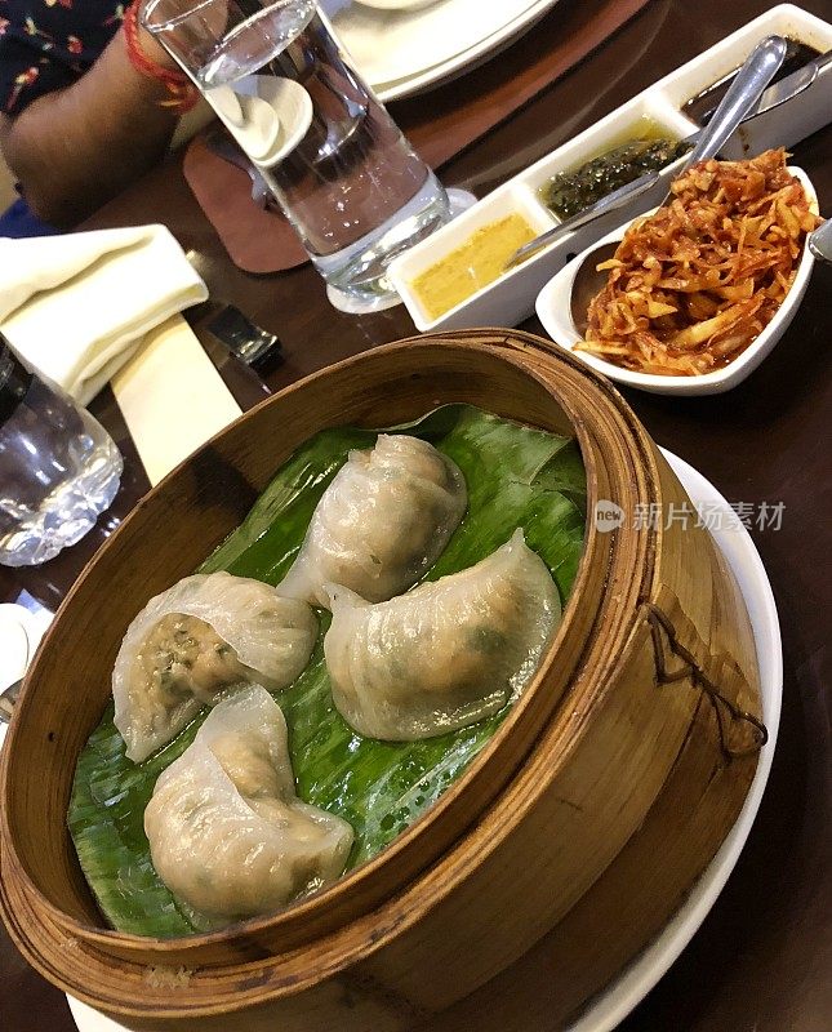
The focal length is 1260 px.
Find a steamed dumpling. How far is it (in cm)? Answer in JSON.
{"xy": [240, 817], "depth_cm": 31.5}
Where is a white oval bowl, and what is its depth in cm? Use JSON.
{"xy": [652, 381], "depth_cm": 36.3}
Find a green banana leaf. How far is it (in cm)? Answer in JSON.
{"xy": [308, 711], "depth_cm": 34.1}
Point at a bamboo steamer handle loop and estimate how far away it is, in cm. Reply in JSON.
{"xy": [703, 684], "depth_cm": 28.3}
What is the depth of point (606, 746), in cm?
26.4
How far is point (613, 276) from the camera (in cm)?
38.9
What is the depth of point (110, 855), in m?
0.333
